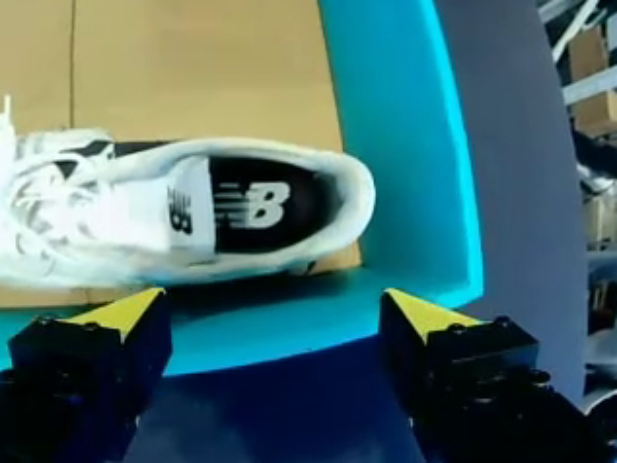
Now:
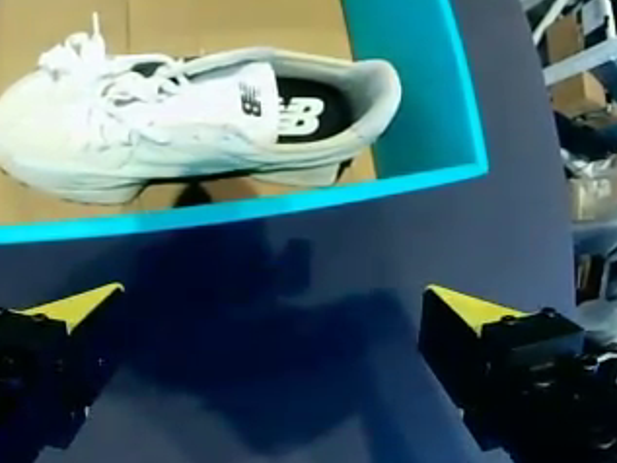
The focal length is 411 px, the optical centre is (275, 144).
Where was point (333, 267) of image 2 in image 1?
[306, 358]
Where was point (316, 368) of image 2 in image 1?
[284, 456]
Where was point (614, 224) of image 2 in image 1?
out of view
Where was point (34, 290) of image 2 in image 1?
out of view
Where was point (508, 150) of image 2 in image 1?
[522, 210]
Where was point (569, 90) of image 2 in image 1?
[592, 109]
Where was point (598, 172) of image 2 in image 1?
out of view
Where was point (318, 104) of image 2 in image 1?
[283, 189]
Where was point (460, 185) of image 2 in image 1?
hidden
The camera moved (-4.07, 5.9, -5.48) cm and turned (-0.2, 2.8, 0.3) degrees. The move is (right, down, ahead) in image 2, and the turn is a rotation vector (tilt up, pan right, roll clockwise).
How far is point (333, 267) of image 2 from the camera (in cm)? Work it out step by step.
In image 1: (306, 358)
Lens distortion: too large to triangulate
Depth by eye: about 34.6 cm
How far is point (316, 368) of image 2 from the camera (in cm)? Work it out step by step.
In image 1: (284, 456)
Lens distortion: too large to triangulate
Depth by eye: about 32.3 cm
